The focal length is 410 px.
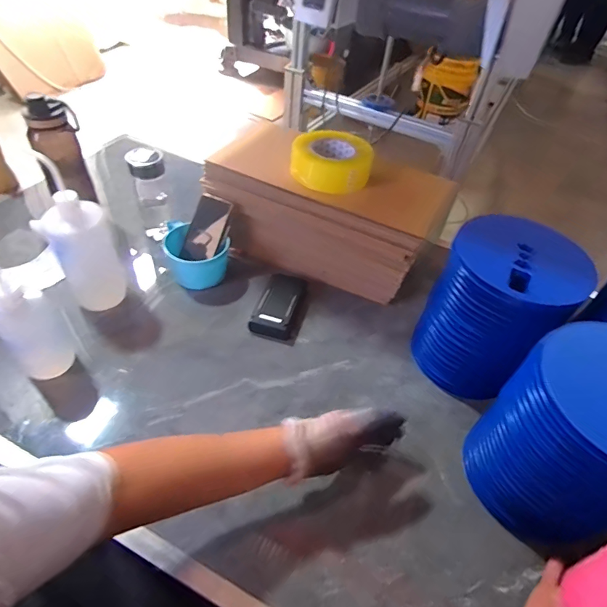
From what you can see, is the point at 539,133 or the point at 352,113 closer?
the point at 352,113

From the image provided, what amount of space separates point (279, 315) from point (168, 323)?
186mm

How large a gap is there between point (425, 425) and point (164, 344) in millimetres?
429

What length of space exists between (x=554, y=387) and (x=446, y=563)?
246 mm

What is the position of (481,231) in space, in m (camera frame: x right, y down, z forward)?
(0.241, -0.097, 0.560)

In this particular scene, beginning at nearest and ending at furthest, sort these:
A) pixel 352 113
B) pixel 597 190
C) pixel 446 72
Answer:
pixel 352 113 < pixel 597 190 < pixel 446 72

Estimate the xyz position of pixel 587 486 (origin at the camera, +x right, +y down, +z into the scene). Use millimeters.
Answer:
(314, 203, 459)

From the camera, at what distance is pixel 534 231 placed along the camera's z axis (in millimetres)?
551

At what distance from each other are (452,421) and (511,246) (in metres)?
0.271

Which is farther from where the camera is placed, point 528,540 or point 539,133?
point 539,133

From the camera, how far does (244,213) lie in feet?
2.476

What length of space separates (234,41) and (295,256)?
6.525ft

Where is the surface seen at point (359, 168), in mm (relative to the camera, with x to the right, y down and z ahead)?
(92, -221, 676)

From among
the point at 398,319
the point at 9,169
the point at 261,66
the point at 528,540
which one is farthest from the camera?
the point at 261,66

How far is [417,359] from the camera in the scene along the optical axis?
2.232ft

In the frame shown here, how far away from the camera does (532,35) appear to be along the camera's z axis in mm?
495

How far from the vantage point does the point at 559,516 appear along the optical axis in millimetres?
487

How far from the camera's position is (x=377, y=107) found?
1.189 metres

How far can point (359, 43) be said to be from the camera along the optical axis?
85.13 inches

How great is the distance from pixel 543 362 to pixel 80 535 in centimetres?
47.3

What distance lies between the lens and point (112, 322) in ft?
2.238

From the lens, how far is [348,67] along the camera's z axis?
7.360 feet

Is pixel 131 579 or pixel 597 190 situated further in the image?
pixel 597 190
